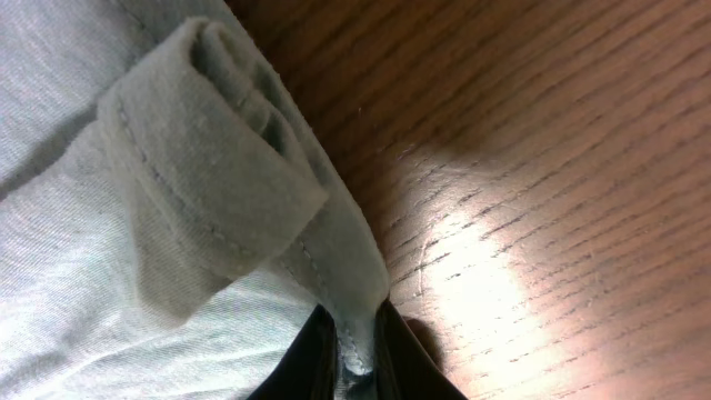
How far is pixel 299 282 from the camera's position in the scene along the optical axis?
3.22 inches

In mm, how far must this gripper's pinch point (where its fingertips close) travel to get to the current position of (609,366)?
73

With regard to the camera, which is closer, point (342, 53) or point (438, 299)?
point (342, 53)

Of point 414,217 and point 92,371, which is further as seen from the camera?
point 92,371

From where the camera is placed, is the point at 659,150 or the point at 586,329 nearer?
the point at 659,150

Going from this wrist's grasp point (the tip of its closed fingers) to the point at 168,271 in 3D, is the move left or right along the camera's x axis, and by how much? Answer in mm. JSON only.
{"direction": "left", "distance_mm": 40}

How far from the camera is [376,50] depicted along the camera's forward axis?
0.211ft

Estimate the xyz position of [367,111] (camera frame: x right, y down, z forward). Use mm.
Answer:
(3, -17, 70)

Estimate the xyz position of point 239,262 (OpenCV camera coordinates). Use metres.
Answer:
(-0.023, 0.013, 0.074)

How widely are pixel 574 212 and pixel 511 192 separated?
0.050ft

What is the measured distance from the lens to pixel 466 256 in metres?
0.085

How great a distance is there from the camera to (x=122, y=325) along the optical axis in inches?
3.59

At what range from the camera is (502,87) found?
0.217ft

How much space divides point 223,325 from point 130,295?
0.023 m

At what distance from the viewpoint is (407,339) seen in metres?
0.071

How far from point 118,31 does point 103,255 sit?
0.160 feet

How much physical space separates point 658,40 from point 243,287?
0.094m

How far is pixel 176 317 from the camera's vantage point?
86 mm

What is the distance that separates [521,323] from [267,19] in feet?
0.305

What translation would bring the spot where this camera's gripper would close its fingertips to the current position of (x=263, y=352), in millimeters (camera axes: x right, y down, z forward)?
(-23, 6, 1)

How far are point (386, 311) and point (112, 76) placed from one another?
0.074 meters

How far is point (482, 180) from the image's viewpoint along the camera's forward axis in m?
0.075

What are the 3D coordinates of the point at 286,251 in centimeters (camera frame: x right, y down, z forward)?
(-1.4, 1.2, 7.8)

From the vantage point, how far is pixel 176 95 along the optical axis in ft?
0.202
